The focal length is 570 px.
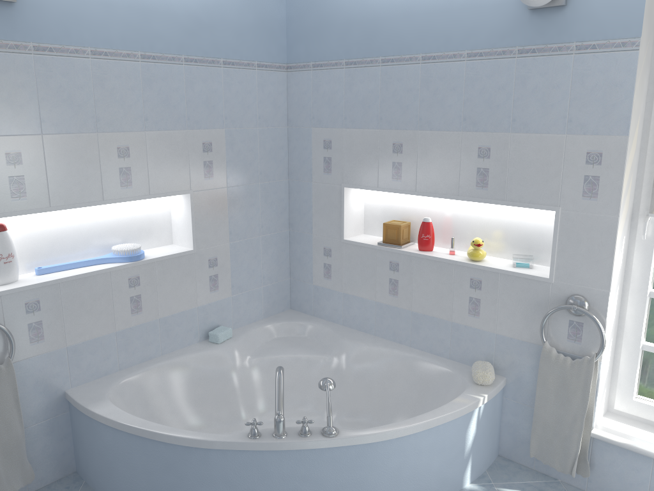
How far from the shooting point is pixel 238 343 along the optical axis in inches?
132

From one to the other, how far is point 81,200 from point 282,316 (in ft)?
5.03

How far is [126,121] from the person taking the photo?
9.09 feet

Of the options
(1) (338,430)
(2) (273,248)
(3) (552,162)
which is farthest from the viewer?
(2) (273,248)

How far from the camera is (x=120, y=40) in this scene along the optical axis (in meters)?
2.69

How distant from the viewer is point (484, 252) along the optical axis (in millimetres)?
2920

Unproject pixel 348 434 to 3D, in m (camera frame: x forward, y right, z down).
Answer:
(2.38, 0.09, 0.79)

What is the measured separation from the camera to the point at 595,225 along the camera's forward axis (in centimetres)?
247

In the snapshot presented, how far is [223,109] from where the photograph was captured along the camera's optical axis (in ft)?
10.5

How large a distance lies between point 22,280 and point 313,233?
167cm

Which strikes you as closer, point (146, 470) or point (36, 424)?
point (146, 470)

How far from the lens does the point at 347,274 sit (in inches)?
137

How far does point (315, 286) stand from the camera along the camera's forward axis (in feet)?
12.1

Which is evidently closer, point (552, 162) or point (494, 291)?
point (552, 162)

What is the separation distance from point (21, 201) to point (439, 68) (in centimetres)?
204

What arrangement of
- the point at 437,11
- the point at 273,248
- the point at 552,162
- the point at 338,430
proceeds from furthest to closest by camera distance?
the point at 273,248
the point at 437,11
the point at 552,162
the point at 338,430

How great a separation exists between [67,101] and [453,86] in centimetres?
181

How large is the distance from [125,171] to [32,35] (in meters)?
0.71

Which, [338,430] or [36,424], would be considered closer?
[338,430]

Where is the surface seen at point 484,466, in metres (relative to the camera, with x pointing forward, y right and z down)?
(2.84, 0.79, 1.11)

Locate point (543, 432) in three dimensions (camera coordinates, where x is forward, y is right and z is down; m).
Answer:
(2.73, 1.05, 0.90)

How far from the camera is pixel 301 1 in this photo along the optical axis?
3.34 m

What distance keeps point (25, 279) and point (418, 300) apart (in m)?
1.98
